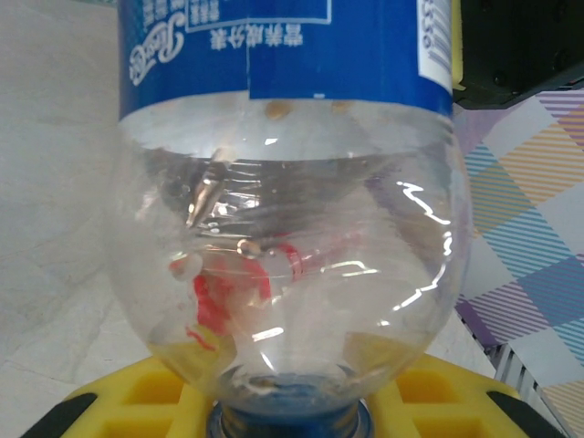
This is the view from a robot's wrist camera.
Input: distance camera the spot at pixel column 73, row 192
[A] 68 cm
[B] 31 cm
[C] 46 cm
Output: [B]
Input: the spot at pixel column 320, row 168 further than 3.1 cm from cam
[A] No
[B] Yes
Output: [B]
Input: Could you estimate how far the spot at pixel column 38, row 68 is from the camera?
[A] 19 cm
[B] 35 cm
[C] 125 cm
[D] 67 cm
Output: [B]
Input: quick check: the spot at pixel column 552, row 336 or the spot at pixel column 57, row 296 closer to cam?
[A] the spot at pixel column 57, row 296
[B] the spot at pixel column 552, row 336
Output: [A]
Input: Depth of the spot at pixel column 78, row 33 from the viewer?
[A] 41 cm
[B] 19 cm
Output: [A]
